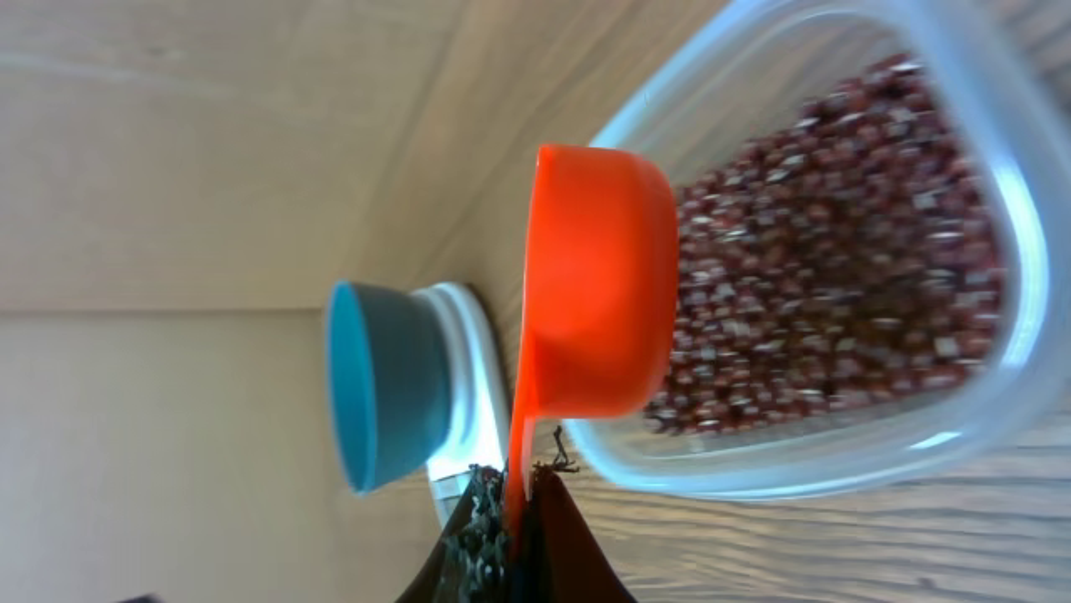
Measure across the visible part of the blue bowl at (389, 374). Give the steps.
Real span ~ 13.6 cm
Edge pixels: (381, 289), (395, 478)
Apparent span = sqrt((395 - 381)**2 + (478 - 289)**2) = 190 px
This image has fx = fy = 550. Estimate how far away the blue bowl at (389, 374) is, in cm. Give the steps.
Distance = focal length * real span / apparent span = 550 * 13.6 / 190 = 39.4 cm
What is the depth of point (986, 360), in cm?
11.8
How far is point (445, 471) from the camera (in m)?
0.470
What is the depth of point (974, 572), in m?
0.157
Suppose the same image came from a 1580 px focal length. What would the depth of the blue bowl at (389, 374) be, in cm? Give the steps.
Distance = focal length * real span / apparent span = 1580 * 13.6 / 190 = 113.1 cm
